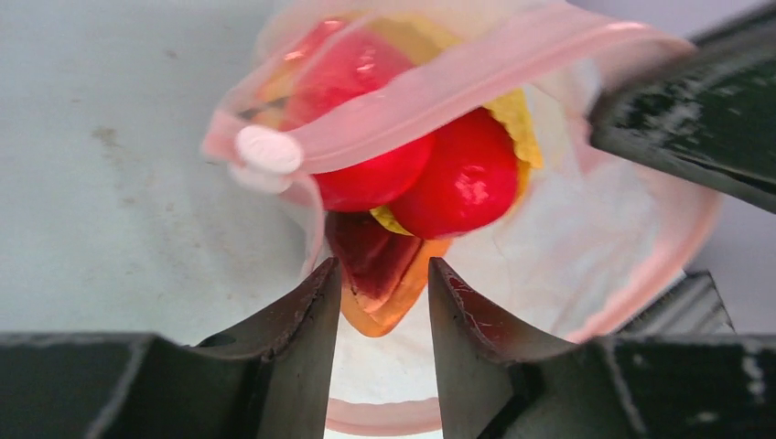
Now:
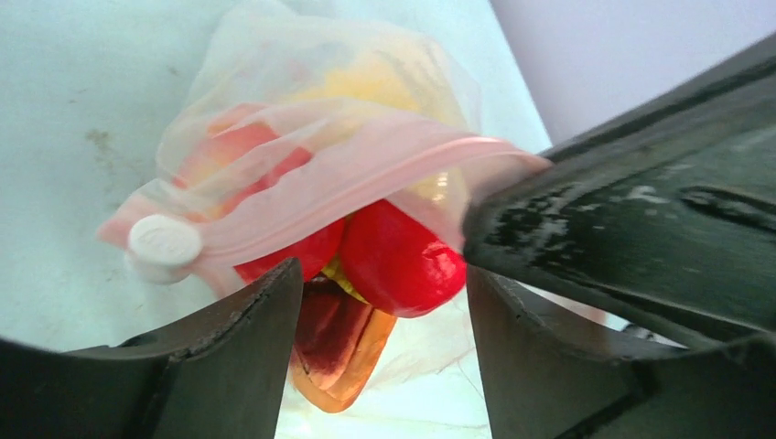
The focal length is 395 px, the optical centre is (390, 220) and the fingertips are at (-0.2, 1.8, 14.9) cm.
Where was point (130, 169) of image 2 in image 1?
[138, 163]
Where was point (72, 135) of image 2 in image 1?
[79, 133]
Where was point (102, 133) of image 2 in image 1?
[108, 129]
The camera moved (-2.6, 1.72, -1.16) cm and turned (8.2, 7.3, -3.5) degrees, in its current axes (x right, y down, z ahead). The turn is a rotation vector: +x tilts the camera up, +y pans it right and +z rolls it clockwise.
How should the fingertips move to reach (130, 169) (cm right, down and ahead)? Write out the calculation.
In image 1: (138, 163)
Lens distortion: small
Without the rotation = (138, 163) rotated by (-8.2, -7.3, 3.5) degrees = (67, 199)
Parallax in x = 67 - 130 = -63 px
Pixels from centre = 67 - 390 = -323 px
Depth = (focal length × move right - pixels from centre × move ahead) / parallax = (395 × (-2.6) - (-323) × (-1.16)) / (-63) = (-1027 - 374.68) / (-63) = -1401.68 / (-63) = 22.2 cm
Right of the camera ≈ -14.8 cm
Down from the camera ≈ -2.9 cm
Offset = (right, down, depth) - fingertips = (-14.8, -2.9, 22.2) - (-0.2, 1.8, 14.9) = (-14.6, -4.7, 7.3) cm
Between the fingers? no
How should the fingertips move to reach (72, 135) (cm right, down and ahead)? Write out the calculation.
In image 1: (79, 133)
Lens distortion: small
Without the rotation = (79, 133) rotated by (-8.2, -7.3, 3.5) degrees = (3, 162)
Parallax in x = 3 - 72 = -69 px
Pixels from centre = 3 - 390 = -387 px
Depth = (focal length × move right - pixels from centre × move ahead) / parallax = (395 × (-2.6) - (-387) × (-1.16)) / (-69) = (-1027 - 448.92) / (-69) = -1475.92 / (-69) = 21.4 cm
Right of the camera ≈ -17.5 cm
Down from the camera ≈ -4.7 cm
Offset = (right, down, depth) - fingertips = (-17.5, -4.7, 21.4) - (-0.2, 1.8, 14.9) = (-17.3, -6.5, 6.5) cm
Between the fingers? no
